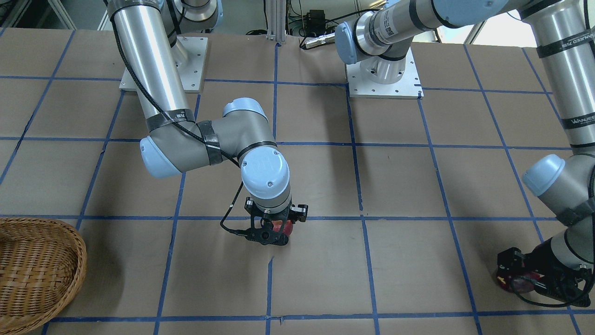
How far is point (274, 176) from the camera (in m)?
0.51
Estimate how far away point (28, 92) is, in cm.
102.7
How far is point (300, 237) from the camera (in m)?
0.83
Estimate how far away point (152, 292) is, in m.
0.75
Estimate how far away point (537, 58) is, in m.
1.22
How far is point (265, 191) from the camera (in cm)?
52.0
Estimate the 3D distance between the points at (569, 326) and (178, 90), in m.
0.99
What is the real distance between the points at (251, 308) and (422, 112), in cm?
78.0
